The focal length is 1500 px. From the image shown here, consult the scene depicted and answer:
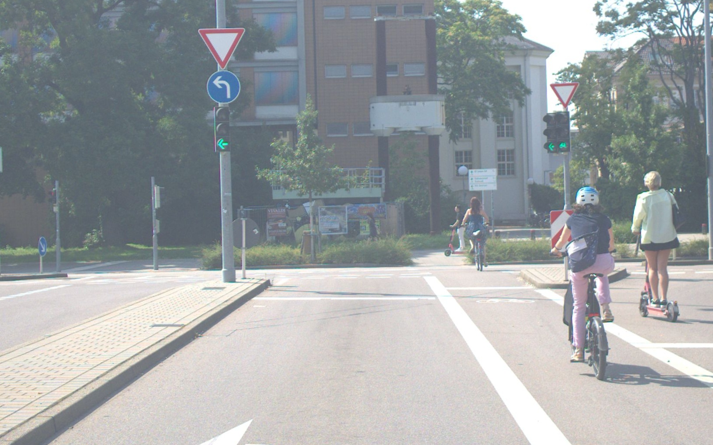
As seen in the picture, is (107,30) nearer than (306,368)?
No

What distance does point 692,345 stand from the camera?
1603 centimetres

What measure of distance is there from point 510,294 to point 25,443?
16368 mm

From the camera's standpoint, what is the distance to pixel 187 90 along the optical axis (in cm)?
6712

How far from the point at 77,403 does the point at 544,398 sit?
3606mm

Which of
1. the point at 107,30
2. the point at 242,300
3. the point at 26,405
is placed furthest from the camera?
the point at 107,30

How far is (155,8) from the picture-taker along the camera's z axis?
74.8 meters

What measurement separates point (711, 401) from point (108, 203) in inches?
2180

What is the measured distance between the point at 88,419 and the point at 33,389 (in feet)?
3.69

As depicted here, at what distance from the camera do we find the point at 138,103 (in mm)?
66508

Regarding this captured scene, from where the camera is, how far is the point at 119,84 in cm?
6442

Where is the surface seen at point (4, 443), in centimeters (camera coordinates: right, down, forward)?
(-206, 129, 880)

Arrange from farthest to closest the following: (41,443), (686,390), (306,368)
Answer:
(306,368) → (686,390) → (41,443)

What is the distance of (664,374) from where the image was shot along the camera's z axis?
13.2 meters

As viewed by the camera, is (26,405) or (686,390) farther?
(686,390)

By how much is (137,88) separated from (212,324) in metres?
48.7

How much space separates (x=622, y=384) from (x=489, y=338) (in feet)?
15.2

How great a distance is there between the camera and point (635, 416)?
10800mm

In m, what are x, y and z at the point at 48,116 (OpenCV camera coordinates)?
(-13.04, -4.46, 63.74)

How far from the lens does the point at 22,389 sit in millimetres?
11381

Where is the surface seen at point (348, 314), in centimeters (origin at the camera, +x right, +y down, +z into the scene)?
(-11, 125, 2054)

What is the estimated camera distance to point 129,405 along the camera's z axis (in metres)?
11.3

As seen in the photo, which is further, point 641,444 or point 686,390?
point 686,390
